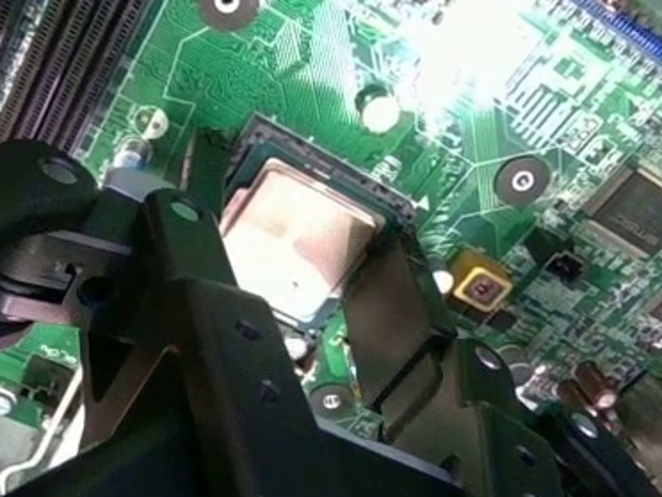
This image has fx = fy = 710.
[request] Depth comparison between the spot at (132, 328) and the cpu at (292, 234): which is farther? Use a full sentence.
[reply] When the spot at (132, 328) and the cpu at (292, 234) are compared by camera distance, the farther is the cpu at (292, 234).
[request] For this image, determine the depth of the spot at (532, 212). Use a full sentence.
[reply] The range from the camera to the spot at (532, 212) is 16.7 centimeters.
[request] distance the cpu at (292, 234) and the spot at (532, 212)
Use a full sentence.
[reply] Between the cpu at (292, 234) and the spot at (532, 212), the distance is 5.6 centimeters.
[request] I need the depth offset of the spot at (460, 52) relative to the spot at (91, 492), please. Use a full sentence.
[reply] The distance from the camera to the spot at (460, 52) exceeds that to the spot at (91, 492) by 8.2 centimeters.
[request] What's the depth of the spot at (363, 366) in this frame? Use a full sentence.
[reply] The spot at (363, 366) has a depth from the camera of 14.3 centimeters.
[request] Camera-wise, the spot at (184, 171) or the spot at (251, 341), which is closer? Use a full sentence.
[reply] When the spot at (184, 171) and the spot at (251, 341) are compared by distance to the camera, the closer is the spot at (251, 341).
